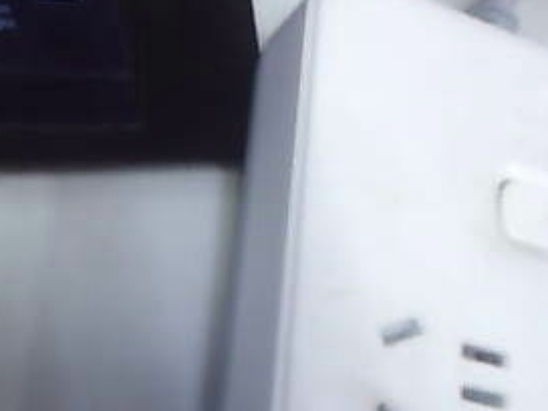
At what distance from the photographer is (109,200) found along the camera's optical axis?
0.161m

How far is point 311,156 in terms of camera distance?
14.0 cm

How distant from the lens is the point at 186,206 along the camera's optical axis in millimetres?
167

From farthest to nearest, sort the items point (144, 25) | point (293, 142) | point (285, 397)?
point (144, 25), point (293, 142), point (285, 397)

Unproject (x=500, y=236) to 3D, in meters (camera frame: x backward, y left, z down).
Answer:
(-0.148, -0.036, 0.005)

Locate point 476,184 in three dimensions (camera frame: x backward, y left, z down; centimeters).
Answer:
(-15.0, -3.3, -0.3)

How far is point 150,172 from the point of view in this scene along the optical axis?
16.7 cm

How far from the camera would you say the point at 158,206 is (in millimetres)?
164

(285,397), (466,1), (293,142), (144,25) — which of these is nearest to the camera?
(285,397)

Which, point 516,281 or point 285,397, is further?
point 516,281

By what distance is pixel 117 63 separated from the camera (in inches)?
6.52

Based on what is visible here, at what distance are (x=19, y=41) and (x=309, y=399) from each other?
3.20 inches

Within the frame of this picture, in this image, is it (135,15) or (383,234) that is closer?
(383,234)

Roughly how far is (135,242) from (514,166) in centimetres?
6.5

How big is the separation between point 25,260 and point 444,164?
0.070m

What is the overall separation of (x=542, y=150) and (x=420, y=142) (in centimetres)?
2.5

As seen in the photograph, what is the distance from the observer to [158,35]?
0.566 ft

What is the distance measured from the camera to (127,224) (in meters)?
0.160

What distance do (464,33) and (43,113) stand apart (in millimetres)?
73

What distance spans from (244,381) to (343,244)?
25 millimetres

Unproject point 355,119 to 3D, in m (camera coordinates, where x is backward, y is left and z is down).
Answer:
(-0.146, -0.013, -0.013)

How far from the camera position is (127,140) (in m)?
0.161

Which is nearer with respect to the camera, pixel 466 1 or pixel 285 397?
pixel 285 397
